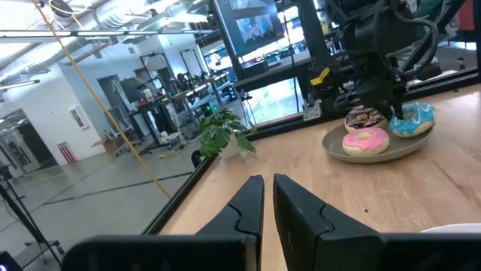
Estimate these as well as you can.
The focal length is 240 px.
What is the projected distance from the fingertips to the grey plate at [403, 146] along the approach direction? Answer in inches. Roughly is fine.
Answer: 12 inches
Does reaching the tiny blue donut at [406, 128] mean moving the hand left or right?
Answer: right
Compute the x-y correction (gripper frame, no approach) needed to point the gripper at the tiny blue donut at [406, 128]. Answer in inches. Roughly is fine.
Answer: right by 11 inches / down by 3 inches
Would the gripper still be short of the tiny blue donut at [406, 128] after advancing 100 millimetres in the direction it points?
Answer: yep
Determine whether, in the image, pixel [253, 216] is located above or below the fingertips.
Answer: below
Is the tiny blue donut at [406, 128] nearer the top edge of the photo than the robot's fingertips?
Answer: yep
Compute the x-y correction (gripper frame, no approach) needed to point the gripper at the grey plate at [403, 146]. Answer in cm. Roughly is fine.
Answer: right by 27 centimetres / down by 10 centimetres
